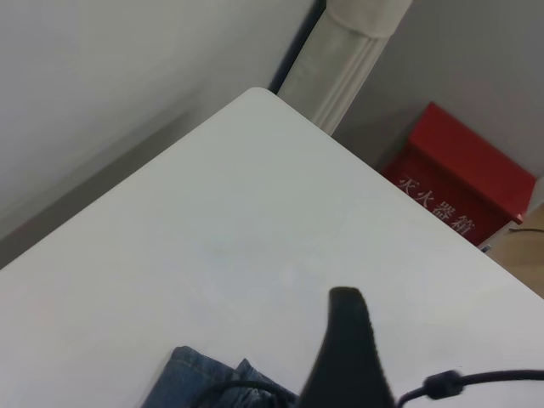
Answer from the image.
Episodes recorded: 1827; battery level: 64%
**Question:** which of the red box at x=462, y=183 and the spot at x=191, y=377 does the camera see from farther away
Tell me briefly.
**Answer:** That's the red box.

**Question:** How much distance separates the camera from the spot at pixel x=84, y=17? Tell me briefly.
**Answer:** Estimated at 0.48 m.

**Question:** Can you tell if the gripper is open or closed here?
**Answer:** It isn't clear, as only a blurry dark part that may belong to the gripper shows at the bottom edge.

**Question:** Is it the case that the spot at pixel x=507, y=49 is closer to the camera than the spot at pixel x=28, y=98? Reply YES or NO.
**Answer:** NO

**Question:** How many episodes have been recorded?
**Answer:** 1827 episodes

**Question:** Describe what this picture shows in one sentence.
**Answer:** A mostly bare white table is seen from above, with some dark blue fabric and a blurry black object with a cable at the bottom, and a red box with white Chinese writing beyond the table near a grey wall.

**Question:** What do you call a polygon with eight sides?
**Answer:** An octagon

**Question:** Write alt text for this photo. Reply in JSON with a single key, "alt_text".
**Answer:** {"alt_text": "A white tabletop with dark blue fabric at its lower edge and a red box with white Chinese characters on the floor beyond it."}

